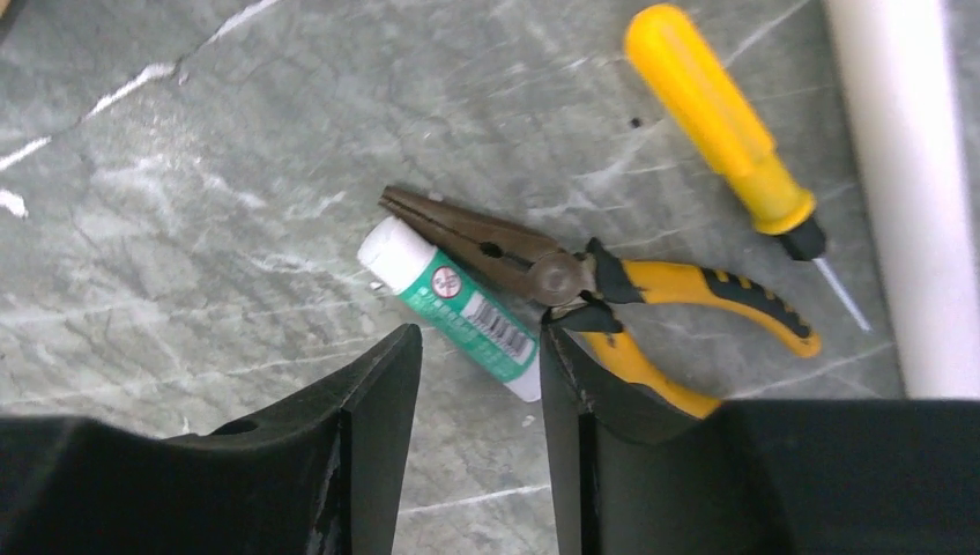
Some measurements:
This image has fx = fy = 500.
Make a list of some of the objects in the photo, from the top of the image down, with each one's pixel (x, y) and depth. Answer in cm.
yellow screwdriver: [661, 43], 13.8 cm
white cylindrical tube: [895, 61], 14.5 cm
white cylindrical tube: [420, 274], 14.8 cm
yellow black pliers: [576, 289], 16.4 cm

